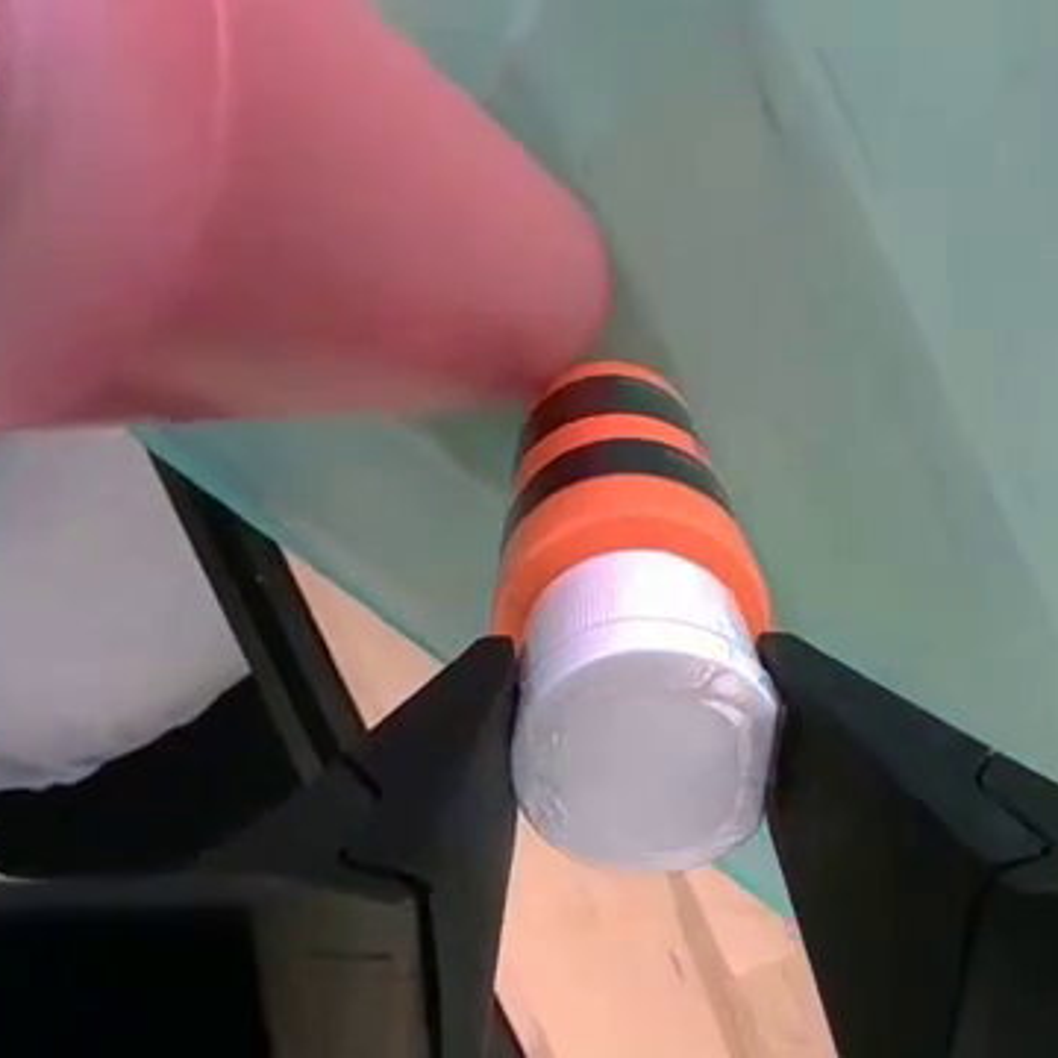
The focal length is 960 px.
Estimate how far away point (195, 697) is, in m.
0.42
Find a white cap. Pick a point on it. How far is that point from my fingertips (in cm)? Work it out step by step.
Where the fingertips would meet: pixel (656, 689), depth ≈ 10.9 cm
White cap: pixel (645, 692), depth ≈ 8.8 cm
Forward = object depth - fingertip depth = 8.8 - 10.9 = -2.1 cm
Right of the fingertips ≈ -0.3 cm
Down from the fingertips ≈ -0.3 cm
Distance = √(forward² + right² + down²) = √((-2.1)² + (-0.3)² + (-0.3)²) = 2.1 cm
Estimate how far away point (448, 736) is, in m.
0.08
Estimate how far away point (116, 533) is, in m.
0.36
